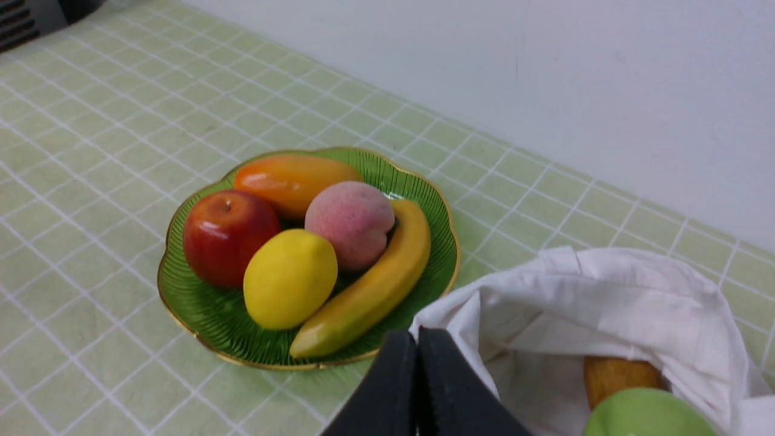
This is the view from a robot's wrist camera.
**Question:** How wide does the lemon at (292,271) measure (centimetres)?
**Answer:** about 8.1 centimetres

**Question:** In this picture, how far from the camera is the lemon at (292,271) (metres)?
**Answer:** about 0.398 metres

